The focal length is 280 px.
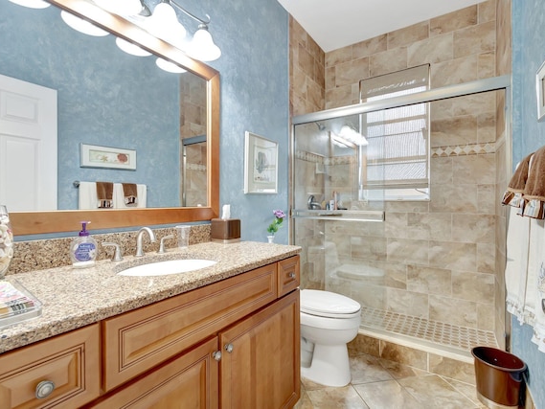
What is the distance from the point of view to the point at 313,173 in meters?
2.60

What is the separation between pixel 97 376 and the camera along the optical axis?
0.64 meters

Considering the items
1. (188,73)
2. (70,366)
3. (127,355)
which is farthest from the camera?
(188,73)

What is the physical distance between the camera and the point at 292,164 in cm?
254

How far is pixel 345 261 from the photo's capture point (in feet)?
8.87

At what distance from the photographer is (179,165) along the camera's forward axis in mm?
1518

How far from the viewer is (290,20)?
2484mm

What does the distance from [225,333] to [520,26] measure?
2.18 meters

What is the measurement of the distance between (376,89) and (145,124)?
236cm

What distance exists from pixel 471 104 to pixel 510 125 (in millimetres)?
834

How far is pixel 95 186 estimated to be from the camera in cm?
116

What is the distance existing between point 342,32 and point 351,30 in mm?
80

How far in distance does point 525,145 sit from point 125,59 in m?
2.07

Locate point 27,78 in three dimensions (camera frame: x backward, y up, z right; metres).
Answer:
(-0.98, 0.44, -0.86)

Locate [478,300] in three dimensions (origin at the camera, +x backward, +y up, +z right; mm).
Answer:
(-2385, -792, 1701)

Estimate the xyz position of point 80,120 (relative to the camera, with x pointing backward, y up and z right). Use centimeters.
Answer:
(-112, 34, -77)

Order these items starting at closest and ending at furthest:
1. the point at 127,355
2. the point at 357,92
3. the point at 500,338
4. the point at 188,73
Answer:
the point at 127,355, the point at 188,73, the point at 500,338, the point at 357,92

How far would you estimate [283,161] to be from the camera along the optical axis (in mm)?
2424

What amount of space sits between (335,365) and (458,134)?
2098mm

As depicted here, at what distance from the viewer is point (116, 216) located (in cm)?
122

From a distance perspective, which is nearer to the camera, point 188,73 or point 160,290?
point 160,290

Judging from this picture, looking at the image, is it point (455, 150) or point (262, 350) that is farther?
point (455, 150)

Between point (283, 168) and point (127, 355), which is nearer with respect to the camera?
point (127, 355)
